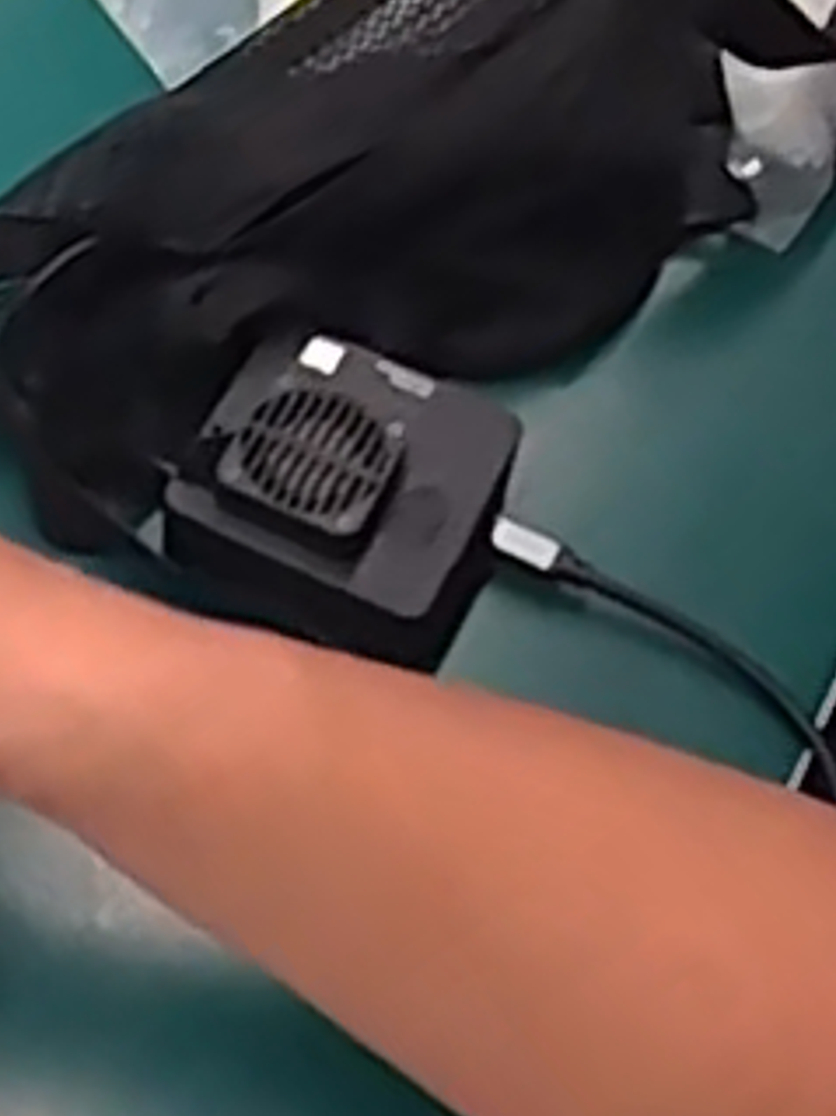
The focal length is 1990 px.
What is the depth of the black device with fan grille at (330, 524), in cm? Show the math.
Edges: (183, 454), (491, 575)
Actual size ≈ 8.9 cm
Apparent size = √((491 - 183)² + (575 - 454)²) = 331 px
Depth = focal length · actual size / apparent size = 1990 · 8.9 / 331 = 53.5 cm
